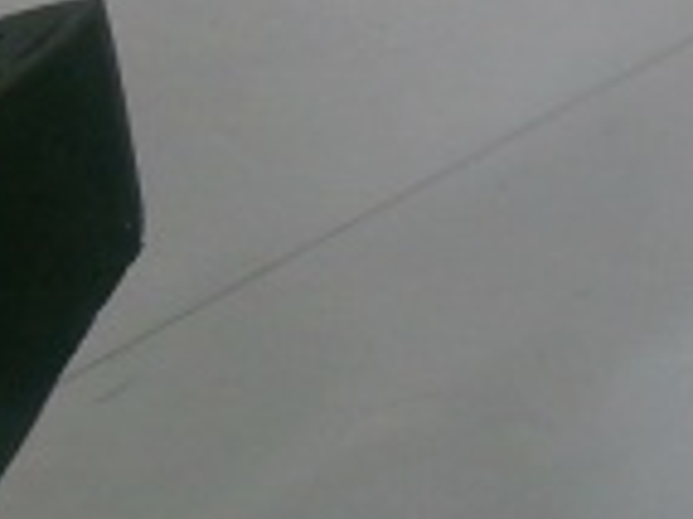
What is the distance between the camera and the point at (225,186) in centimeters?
approx. 18.7 centimeters
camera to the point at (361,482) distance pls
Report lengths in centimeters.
approx. 16.9 centimeters
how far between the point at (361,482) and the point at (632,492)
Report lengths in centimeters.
approx. 4.3 centimeters
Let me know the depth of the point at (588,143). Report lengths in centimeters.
approx. 19.1 centimeters
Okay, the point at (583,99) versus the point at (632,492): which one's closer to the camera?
the point at (632,492)
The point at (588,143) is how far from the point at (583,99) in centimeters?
approx. 0.9 centimeters
